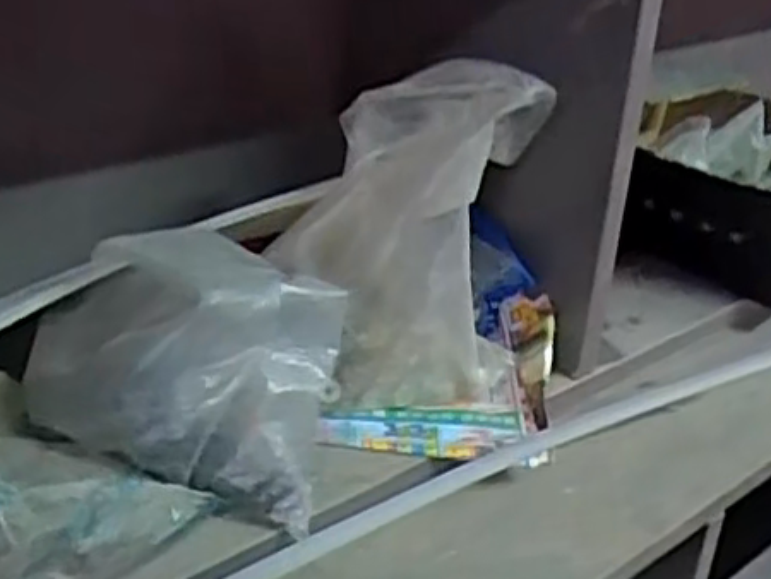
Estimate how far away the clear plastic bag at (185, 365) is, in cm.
55.0
